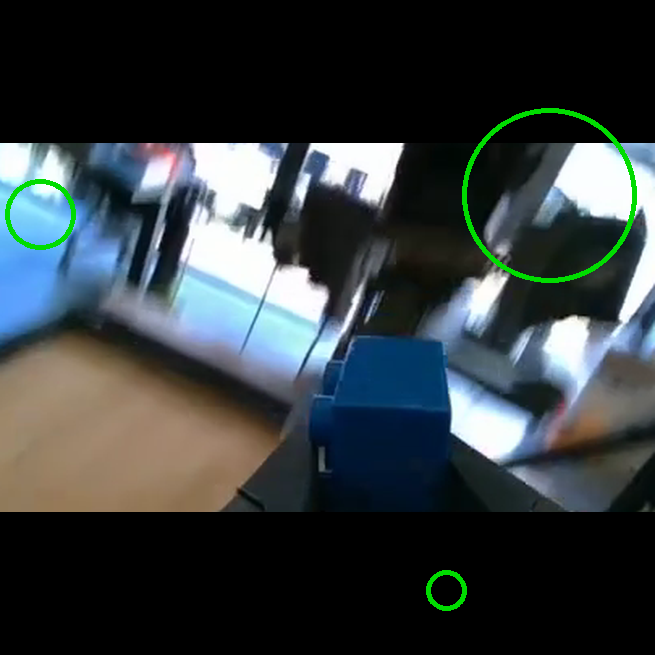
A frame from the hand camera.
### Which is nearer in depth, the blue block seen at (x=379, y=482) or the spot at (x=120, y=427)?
blue block seen at (x=379, y=482)

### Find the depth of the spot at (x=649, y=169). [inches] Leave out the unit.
125.8

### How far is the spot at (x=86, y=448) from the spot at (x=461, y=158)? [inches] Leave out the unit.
17.0

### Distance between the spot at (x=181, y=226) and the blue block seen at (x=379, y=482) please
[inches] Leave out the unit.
97.3

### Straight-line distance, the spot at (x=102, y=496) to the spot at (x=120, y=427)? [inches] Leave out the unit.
4.1

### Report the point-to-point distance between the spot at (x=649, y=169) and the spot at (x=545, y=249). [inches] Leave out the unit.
140.6

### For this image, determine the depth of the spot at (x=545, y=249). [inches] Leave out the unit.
10.1

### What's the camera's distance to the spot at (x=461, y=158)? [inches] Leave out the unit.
10.8

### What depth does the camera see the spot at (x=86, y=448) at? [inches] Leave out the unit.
19.8

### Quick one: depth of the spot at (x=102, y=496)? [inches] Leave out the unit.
18.0

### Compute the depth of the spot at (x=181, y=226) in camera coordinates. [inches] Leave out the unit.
95.0

